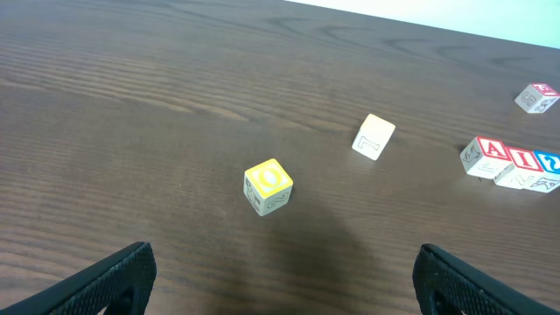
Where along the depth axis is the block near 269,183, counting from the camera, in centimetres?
22.6 cm or so.
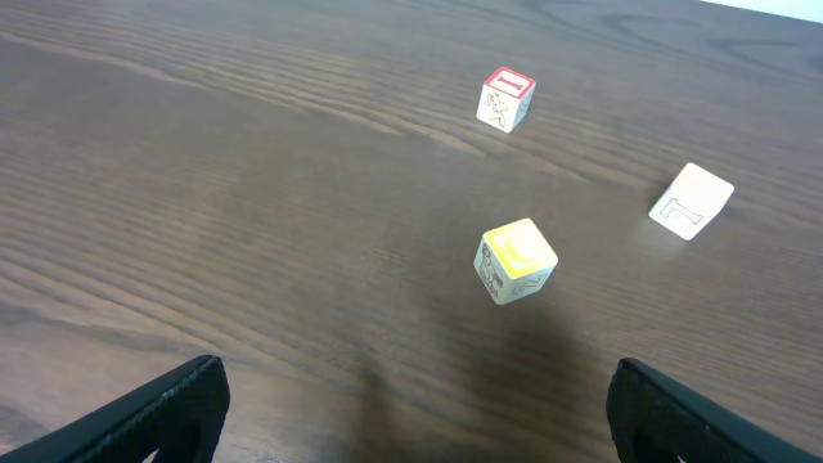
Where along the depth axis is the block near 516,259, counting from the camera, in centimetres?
21.0 cm or so.
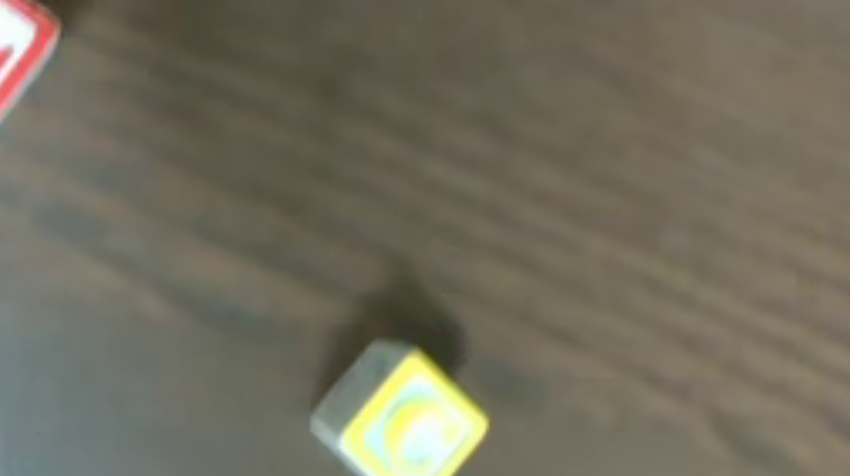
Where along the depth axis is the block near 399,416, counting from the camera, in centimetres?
27.3 cm or so.
